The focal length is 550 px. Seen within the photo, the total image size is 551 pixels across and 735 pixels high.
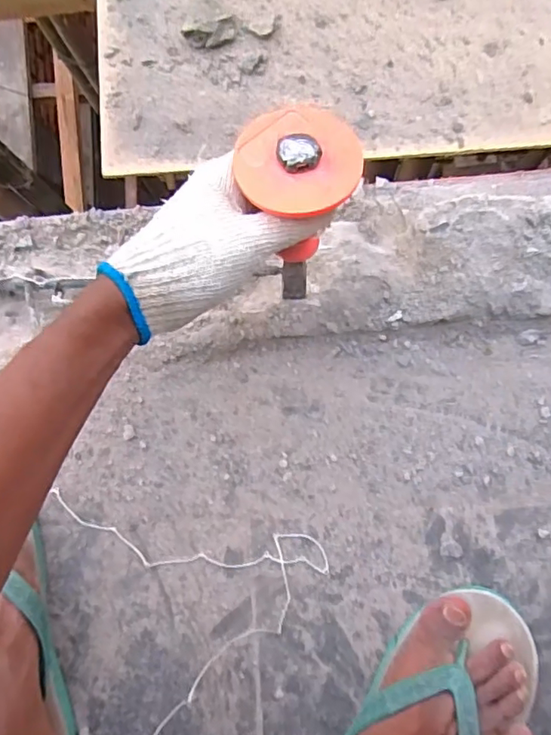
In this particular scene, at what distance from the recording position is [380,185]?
613mm

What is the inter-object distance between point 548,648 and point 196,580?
11.87 inches

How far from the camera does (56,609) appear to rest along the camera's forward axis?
19.39 inches

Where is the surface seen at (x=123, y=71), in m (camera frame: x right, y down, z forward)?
(-0.173, -0.337, 0.627)

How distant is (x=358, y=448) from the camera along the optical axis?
1.586 feet

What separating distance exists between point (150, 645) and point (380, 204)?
45.5 centimetres

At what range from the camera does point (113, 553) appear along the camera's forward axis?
1.616 ft

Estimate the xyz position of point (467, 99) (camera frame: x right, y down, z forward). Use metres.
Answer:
(0.208, -0.290, 0.599)

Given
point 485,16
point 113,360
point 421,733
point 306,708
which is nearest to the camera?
point 113,360

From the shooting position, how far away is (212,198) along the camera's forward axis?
33.6 cm

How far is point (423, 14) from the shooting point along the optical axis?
59.9cm

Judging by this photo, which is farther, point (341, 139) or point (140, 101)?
point (140, 101)

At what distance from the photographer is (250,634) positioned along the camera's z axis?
480mm

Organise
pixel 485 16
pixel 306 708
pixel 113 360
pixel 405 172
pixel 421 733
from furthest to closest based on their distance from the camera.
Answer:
pixel 405 172 > pixel 485 16 > pixel 306 708 > pixel 421 733 > pixel 113 360

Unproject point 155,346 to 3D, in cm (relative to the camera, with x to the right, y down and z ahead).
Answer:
(-10.9, -1.9, 49.9)

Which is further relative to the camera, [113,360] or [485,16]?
[485,16]

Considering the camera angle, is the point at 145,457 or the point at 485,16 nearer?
the point at 145,457

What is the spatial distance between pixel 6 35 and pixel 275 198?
1731 mm

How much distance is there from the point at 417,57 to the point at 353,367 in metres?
0.366

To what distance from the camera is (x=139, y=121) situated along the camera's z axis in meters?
0.625

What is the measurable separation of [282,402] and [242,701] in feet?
0.855

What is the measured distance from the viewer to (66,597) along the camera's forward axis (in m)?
0.494

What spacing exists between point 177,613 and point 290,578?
105 mm
